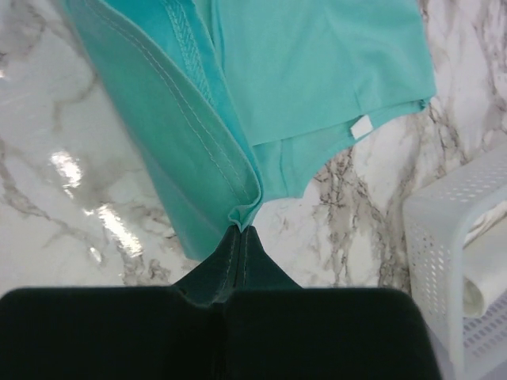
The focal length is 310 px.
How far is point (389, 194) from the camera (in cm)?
37.3
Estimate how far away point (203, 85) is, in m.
0.218
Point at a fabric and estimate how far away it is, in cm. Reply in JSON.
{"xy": [214, 91], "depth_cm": 22.4}
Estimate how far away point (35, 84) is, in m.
0.213
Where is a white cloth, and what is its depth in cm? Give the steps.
Location: (485, 256)
Edges: (485, 233), (485, 313)
Apparent span = 313 - 233 = 80 px
True span: about 10.7 cm
Depth = focal length * true span / apparent span = 310 * 10.7 / 80 = 41.5 cm
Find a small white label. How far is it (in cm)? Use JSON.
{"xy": [363, 127], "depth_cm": 32.6}
